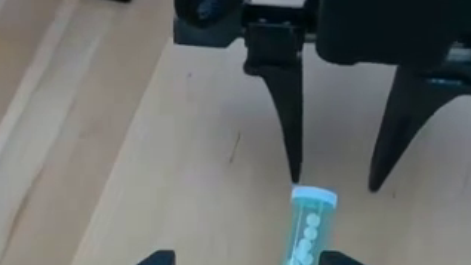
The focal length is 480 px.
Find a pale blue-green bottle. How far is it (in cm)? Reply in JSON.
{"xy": [313, 200], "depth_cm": 28.1}
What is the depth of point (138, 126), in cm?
33.1
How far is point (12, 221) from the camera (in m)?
0.32
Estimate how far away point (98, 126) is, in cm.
33.5
